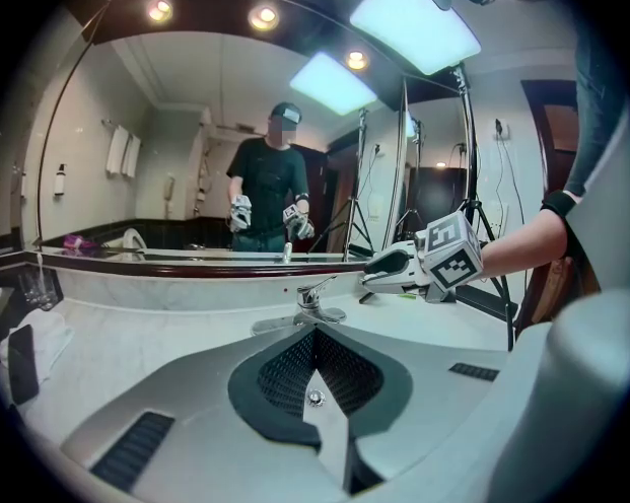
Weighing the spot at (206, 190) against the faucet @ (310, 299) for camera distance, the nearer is the faucet @ (310, 299).
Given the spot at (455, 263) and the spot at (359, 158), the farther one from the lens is the spot at (359, 158).
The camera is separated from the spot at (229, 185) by 81 cm.
